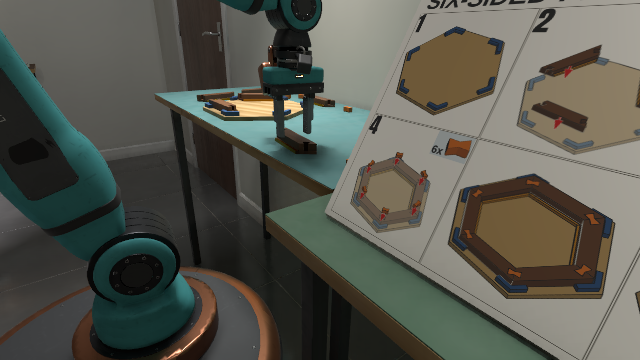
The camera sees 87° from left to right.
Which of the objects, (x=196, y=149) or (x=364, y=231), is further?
(x=196, y=149)

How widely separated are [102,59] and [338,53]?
2401 millimetres

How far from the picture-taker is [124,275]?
1.807 ft

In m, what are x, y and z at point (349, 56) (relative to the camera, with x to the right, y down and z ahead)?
(0.097, -0.405, 1.107)

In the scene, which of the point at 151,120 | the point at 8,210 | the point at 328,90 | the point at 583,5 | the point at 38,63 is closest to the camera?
the point at 583,5

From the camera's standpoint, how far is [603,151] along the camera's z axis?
0.251 m

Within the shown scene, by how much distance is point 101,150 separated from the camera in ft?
9.365

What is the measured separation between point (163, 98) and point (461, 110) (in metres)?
1.137

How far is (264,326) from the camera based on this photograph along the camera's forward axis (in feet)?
2.364

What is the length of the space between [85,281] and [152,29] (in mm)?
2181

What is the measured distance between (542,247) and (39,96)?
24.04 inches

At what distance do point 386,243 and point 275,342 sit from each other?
45.9cm

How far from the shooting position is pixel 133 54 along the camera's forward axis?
278.1 centimetres

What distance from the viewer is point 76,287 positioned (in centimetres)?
145.2

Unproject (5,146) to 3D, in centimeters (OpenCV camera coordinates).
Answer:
(-41.3, -4.4, 44.3)

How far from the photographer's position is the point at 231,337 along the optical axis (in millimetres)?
691

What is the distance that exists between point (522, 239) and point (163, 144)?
3314mm

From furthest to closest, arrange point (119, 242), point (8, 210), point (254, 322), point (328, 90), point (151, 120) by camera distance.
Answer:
1. point (151, 120)
2. point (8, 210)
3. point (328, 90)
4. point (254, 322)
5. point (119, 242)

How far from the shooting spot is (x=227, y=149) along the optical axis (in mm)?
2169

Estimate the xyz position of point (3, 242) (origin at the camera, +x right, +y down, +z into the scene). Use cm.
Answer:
(-164.4, 32.5, 175.1)

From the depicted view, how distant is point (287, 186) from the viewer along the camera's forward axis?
1637 mm

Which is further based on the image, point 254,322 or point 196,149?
point 196,149

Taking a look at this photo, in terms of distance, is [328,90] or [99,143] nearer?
[328,90]
